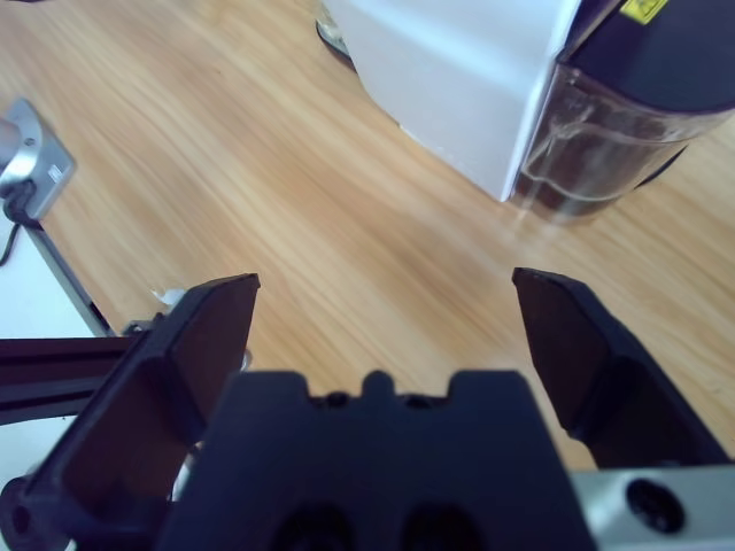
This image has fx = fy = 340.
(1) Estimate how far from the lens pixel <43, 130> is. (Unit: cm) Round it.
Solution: 45 cm
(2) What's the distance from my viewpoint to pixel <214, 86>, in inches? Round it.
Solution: 16 in
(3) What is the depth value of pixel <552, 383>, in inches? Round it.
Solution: 4 in
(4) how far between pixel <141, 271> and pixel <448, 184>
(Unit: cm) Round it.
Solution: 36 cm
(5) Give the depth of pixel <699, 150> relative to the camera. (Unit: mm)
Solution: 268 mm
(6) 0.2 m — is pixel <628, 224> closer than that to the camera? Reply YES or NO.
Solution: NO
